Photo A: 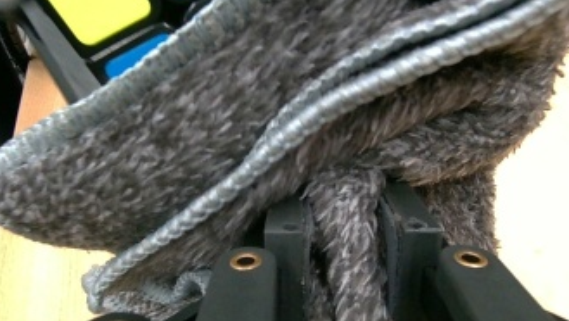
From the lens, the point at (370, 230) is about 7.9 centimeters away.
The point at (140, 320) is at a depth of 6.2 centimeters.
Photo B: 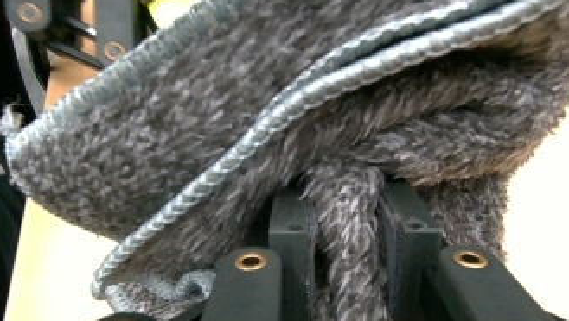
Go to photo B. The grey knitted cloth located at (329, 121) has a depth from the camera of 8.0 centimeters.
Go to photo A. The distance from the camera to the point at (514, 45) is 7.0 centimeters.
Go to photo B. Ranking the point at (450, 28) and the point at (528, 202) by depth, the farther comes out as the point at (528, 202).
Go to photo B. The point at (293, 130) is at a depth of 7.9 centimeters.
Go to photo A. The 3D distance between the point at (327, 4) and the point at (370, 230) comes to 5.6 centimeters.
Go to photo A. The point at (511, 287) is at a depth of 5.9 centimeters.
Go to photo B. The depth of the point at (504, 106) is 7.9 centimeters.
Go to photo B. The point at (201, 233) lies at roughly 8.7 centimeters from the camera.
